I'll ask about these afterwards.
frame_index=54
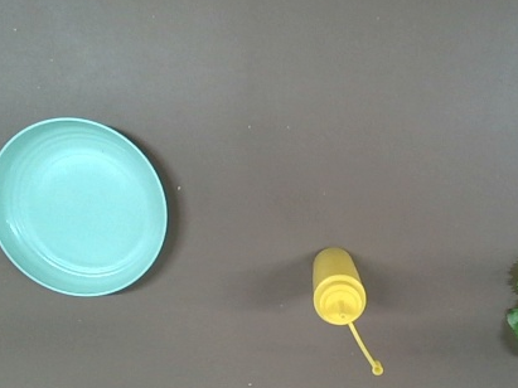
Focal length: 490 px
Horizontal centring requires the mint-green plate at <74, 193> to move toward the right.
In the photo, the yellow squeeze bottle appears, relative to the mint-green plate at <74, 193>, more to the right.
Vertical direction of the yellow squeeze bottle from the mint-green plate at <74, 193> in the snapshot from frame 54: down
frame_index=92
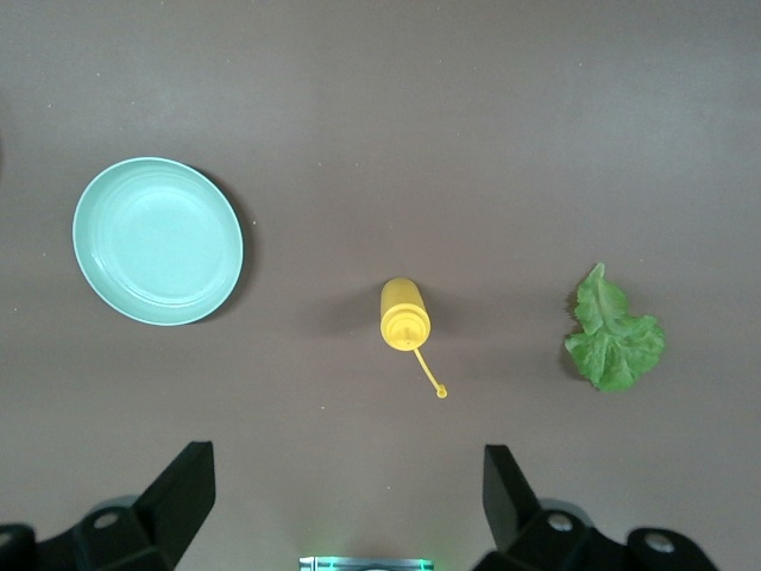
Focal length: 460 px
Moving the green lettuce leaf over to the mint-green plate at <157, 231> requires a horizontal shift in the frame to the left.
